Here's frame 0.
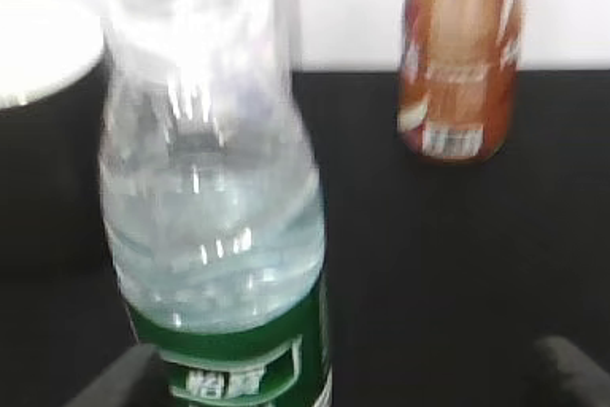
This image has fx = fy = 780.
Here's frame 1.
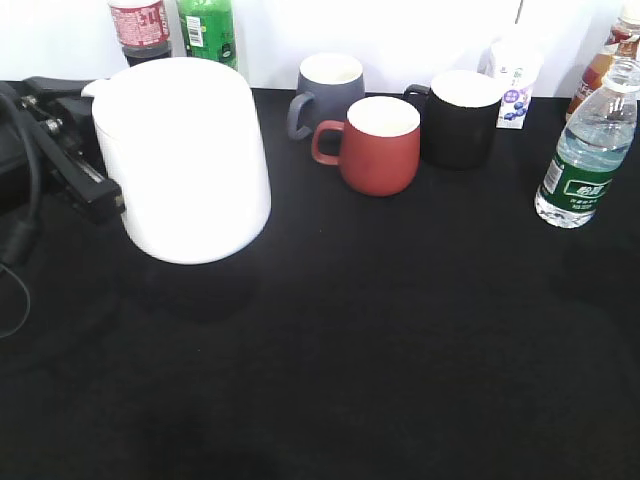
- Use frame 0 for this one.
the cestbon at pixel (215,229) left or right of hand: Left.
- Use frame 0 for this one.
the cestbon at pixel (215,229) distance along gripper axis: 52 mm.
